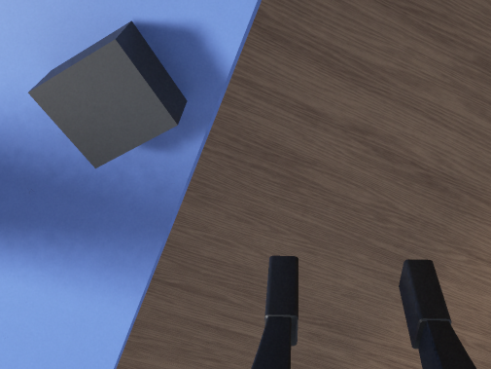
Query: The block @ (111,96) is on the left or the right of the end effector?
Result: Left.
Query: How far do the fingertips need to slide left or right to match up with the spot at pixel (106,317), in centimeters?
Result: Left by 16.7 cm.
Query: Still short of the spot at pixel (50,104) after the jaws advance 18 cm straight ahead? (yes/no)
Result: No.
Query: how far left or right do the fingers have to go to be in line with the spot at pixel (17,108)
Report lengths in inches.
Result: Left by 7.0 in.
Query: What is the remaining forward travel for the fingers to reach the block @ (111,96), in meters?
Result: 0.117 m.
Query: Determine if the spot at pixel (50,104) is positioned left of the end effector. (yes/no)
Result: Yes.
